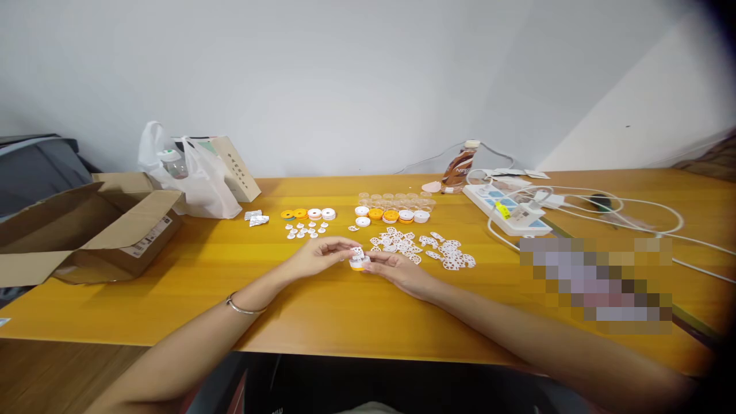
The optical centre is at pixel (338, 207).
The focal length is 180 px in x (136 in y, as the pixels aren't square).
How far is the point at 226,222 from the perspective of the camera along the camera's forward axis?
0.469m

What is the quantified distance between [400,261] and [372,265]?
47 mm

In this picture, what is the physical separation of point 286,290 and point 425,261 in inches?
9.91

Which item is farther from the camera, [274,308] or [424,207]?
[424,207]

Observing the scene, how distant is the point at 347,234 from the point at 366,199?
14.5cm

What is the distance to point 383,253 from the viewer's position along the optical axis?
29.6 cm

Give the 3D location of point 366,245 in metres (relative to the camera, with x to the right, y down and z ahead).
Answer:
(0.057, 0.102, 0.368)

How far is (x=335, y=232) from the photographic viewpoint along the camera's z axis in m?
0.410

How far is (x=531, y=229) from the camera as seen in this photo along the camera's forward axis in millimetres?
358

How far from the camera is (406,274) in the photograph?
25.3cm

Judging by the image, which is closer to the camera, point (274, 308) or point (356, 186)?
point (274, 308)

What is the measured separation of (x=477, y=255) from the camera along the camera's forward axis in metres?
0.337

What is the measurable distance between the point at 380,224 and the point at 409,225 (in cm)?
6.5

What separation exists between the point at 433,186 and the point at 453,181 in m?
0.062

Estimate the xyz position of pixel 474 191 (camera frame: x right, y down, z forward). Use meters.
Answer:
(0.359, -0.058, 0.476)

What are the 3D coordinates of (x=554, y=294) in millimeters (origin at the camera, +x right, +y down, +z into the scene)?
(292, 155, 245)

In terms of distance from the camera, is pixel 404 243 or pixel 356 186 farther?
pixel 356 186

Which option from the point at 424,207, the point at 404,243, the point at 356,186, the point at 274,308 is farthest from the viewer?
the point at 356,186

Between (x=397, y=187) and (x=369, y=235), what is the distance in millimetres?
265

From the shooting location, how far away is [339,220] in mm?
450

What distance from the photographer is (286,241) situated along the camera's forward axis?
401mm

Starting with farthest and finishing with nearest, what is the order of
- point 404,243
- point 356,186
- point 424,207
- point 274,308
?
point 356,186
point 424,207
point 404,243
point 274,308

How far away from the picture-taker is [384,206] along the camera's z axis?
0.472 m
